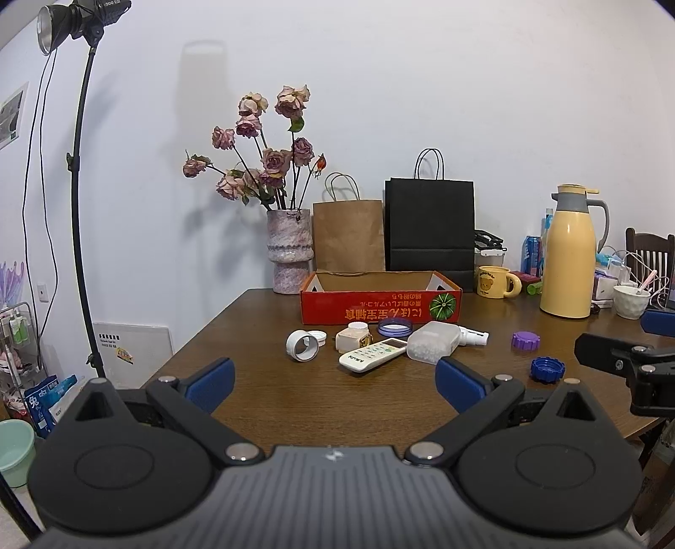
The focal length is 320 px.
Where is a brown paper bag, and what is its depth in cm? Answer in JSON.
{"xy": [348, 227], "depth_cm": 90.3}
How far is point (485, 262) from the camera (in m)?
0.865
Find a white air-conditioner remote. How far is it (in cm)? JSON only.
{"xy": [369, 357], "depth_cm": 43.2}
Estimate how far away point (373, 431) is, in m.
0.307
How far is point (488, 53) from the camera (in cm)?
81.4
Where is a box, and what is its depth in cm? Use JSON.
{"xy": [420, 296], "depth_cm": 61.0}
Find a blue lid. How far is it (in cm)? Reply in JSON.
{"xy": [547, 368], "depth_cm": 35.7}
